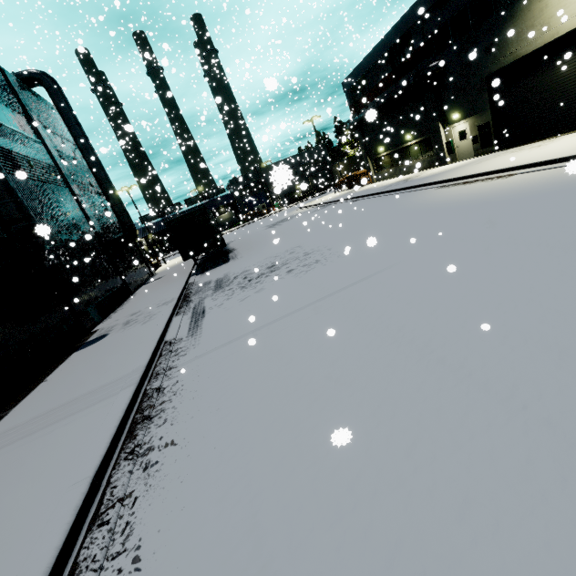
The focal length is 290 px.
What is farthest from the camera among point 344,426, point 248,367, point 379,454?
point 248,367

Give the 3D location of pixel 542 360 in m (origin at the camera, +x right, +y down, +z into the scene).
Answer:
(2.86, 0.81, 3.28)

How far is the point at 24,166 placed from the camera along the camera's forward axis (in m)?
15.0

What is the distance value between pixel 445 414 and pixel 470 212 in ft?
28.1

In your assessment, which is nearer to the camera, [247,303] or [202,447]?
[202,447]

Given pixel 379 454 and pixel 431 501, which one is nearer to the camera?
pixel 431 501

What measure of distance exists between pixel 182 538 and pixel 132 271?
80.0 ft

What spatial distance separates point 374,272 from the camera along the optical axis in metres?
7.82

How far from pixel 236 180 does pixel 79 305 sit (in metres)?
59.5

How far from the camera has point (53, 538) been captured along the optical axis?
3155 mm

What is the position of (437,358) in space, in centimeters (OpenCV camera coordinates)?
(201, 95, 394)

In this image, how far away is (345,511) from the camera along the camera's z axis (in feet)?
8.54

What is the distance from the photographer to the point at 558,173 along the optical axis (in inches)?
390

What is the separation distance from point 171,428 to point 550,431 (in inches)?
189

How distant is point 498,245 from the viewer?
6.45 metres

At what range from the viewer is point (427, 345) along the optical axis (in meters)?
4.24

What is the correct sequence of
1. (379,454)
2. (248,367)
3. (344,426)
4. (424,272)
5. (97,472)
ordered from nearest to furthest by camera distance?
(379,454), (344,426), (97,472), (248,367), (424,272)

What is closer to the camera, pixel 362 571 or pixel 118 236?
pixel 362 571

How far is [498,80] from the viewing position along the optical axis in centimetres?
710

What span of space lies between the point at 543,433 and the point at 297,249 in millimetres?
12840

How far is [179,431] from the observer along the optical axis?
4.57 meters

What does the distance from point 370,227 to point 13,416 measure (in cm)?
1346

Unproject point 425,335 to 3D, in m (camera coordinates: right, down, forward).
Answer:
(2.10, 0.73, 4.47)
